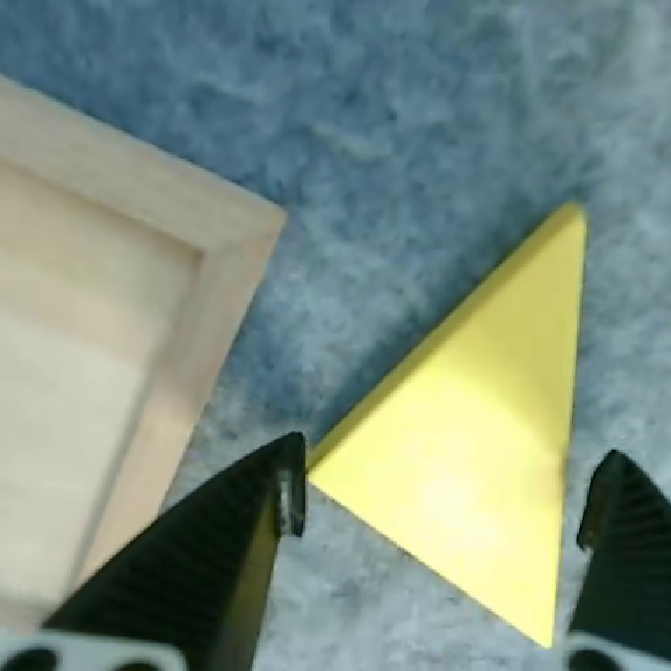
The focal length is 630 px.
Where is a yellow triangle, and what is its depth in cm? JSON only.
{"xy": [448, 460], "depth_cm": 11.3}
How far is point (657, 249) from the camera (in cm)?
10.9
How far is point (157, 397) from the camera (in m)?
0.116
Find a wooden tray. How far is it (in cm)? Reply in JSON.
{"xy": [71, 271], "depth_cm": 11.2}
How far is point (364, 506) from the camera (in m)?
0.119
